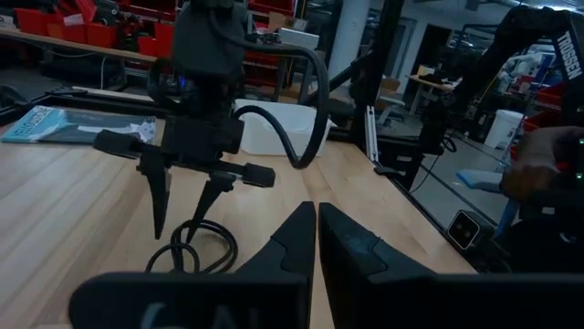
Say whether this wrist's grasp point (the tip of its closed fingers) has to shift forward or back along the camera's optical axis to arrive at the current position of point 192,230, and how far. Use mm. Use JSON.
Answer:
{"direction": "forward", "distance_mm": 218}

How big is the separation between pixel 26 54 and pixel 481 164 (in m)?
5.360

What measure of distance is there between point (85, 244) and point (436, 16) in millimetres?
4938

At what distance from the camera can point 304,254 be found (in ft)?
0.218

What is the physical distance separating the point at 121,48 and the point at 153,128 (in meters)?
1.769

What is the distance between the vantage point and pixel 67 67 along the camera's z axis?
2.548 m

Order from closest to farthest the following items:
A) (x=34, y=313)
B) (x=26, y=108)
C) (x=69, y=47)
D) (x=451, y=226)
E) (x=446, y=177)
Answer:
1. (x=34, y=313)
2. (x=451, y=226)
3. (x=26, y=108)
4. (x=69, y=47)
5. (x=446, y=177)

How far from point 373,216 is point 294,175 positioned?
0.529ft

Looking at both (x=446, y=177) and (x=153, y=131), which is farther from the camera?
(x=446, y=177)

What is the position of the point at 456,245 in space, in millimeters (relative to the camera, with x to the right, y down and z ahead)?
(235, 113, 424)

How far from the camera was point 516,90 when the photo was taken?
12.907 feet

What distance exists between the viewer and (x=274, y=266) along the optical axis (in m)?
0.061

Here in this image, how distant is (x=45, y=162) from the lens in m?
0.426

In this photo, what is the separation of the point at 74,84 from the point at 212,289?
3.281 meters

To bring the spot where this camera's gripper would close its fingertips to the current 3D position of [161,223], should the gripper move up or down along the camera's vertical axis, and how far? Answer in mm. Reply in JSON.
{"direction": "down", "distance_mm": 40}

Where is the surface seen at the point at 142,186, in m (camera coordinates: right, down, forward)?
(-0.216, 0.028, 0.420)

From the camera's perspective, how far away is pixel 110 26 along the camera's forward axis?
1873mm

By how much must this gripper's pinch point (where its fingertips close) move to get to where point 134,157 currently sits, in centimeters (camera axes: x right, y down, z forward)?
(-17.2, -2.9, 18.9)

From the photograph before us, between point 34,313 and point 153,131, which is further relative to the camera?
point 153,131

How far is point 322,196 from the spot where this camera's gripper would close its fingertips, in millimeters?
392

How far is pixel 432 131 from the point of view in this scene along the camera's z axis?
846mm

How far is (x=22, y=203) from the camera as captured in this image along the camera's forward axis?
0.340 meters

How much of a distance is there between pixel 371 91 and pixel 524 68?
436.9 centimetres

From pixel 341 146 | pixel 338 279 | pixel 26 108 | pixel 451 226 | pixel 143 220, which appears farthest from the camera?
pixel 341 146

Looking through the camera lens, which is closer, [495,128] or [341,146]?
[341,146]

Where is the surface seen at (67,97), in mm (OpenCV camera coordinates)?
(-507, -157, 656)

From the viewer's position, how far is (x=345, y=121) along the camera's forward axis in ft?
2.759
